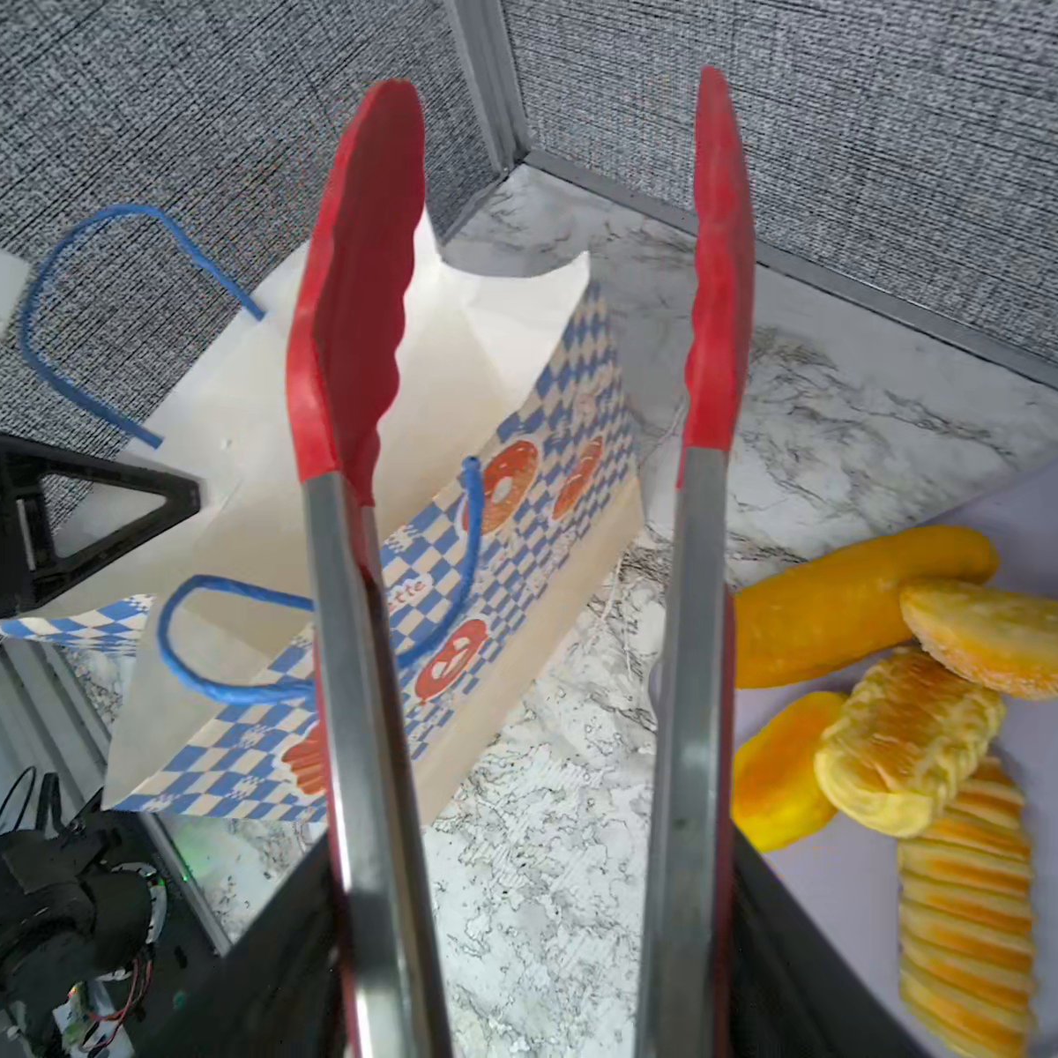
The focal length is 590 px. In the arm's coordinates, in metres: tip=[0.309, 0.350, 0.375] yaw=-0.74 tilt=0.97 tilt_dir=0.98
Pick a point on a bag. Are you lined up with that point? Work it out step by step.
Bag: at (568, 453)
Spot straight below the gripper: (640, 845)
Offset right in the picture ≈ -0.012 m
Offset up in the picture ≈ 0.163 m
Picture right, in the arm's axes = (cos(yaw), sin(yaw)) = (cos(-0.74), sin(-0.74)) = (0.738, -0.674)
Picture up, in the arm's axes = (-sin(yaw), cos(yaw)) = (0.674, 0.738)
Move = offset right × picture right + offset up × picture up = -0.012 × (0.738, -0.674) + 0.163 × (0.674, 0.738) = (0.101, 0.128) m
Target = tip + move = (0.309, 0.350) + (0.101, 0.128) = (0.410, 0.478) m
Length of the move = √(0.101² + 0.128²) = 0.163 m
Lined up (within 0.02 m)? 0.163 ≥ 0.02, so no
